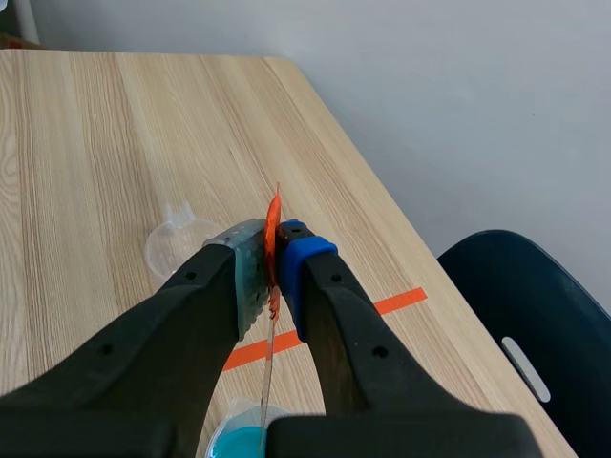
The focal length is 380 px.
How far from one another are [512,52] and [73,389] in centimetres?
95.9

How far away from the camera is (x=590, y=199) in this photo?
103.2 cm

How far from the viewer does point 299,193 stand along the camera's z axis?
0.634 meters

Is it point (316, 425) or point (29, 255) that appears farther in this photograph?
point (29, 255)

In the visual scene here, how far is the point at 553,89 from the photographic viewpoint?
828 mm

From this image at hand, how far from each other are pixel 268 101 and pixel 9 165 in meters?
0.456

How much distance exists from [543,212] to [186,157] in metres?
1.016

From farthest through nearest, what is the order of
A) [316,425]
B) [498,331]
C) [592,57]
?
[592,57] > [498,331] > [316,425]

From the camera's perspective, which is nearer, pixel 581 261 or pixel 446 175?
pixel 446 175

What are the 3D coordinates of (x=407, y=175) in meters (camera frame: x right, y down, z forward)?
(0.280, -0.151, 1.087)

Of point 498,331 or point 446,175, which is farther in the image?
point 446,175

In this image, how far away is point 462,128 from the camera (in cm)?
94.4

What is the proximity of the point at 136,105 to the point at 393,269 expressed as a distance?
1.730ft

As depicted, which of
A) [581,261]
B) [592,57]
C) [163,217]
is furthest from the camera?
[581,261]

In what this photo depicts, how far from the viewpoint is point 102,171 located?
0.551 metres

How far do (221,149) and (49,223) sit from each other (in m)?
0.283

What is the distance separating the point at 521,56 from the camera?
792mm

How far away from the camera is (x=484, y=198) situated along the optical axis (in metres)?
1.099

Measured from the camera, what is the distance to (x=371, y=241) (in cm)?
61.0

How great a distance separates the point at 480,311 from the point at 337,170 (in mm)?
358

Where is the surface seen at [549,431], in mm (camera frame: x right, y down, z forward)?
(316, 271, 487)

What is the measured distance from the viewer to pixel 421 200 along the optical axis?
3.777 ft

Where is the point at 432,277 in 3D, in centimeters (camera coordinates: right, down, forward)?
(19.6, 8.1, 60.0)
